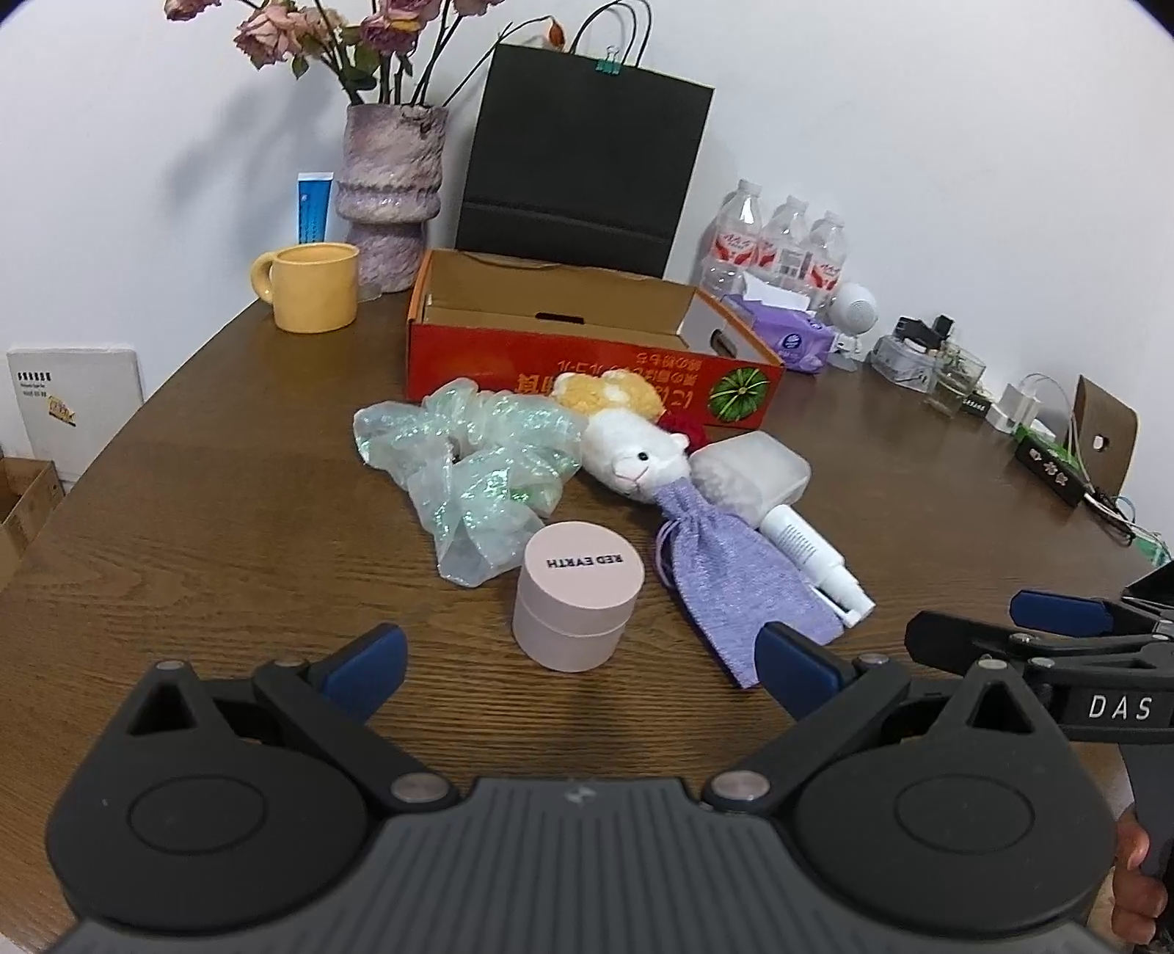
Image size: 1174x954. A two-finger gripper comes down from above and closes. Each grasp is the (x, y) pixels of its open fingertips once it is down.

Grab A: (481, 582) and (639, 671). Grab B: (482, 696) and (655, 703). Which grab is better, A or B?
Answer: A

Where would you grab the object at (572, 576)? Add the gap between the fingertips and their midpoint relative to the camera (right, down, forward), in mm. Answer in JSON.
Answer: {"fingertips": [[498, 583], [646, 625]], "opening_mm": 76, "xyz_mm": [-5, 55, 267]}

